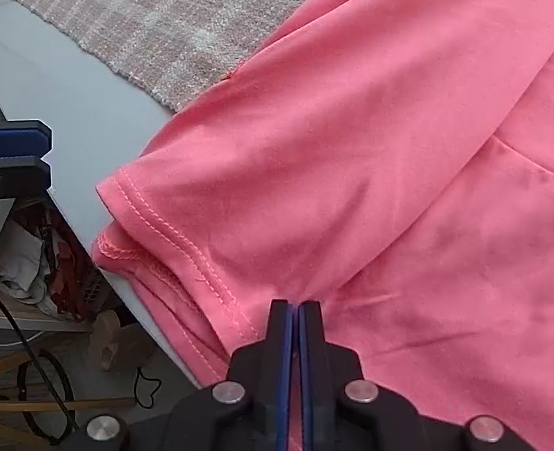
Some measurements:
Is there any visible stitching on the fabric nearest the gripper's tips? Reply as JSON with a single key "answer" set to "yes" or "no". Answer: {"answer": "yes"}
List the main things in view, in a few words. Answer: Pink garment, woven cloth, pale tabletop, black gripper, cluttered shelf
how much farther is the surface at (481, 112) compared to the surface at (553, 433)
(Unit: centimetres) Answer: 2.7 centimetres.
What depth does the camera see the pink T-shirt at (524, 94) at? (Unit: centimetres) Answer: 11.9 centimetres.
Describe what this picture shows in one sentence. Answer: A black gripper is positioned over a pink garment lying on a pale table beside a woven cloth, with a cluttered area visible below the table's edge.
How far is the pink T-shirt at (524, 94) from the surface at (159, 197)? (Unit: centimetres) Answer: 13.4 centimetres.
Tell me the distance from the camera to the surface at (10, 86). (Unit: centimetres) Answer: 26.9 centimetres.
